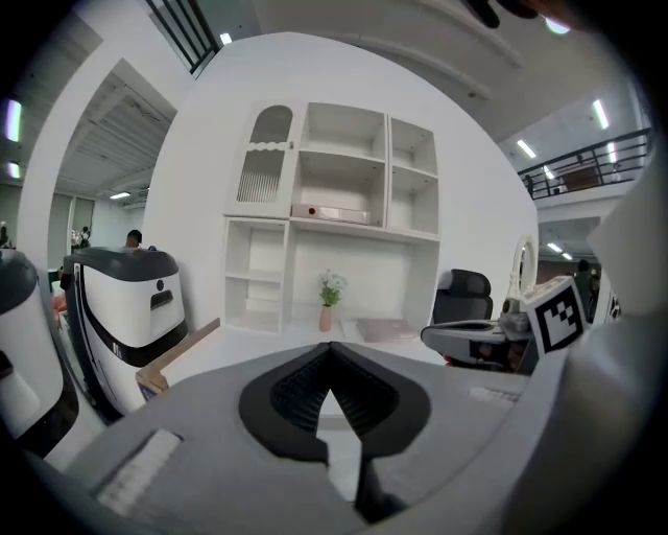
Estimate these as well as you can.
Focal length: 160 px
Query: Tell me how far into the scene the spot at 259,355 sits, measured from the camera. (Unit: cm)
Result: It's roughly 48.9 centimetres from the lens.
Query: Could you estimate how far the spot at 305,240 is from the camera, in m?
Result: Somewhere near 0.870 metres.
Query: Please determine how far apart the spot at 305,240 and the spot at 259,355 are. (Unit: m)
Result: Straight line: 0.608 metres.
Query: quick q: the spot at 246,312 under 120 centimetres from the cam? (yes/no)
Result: yes
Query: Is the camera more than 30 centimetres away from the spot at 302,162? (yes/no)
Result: yes
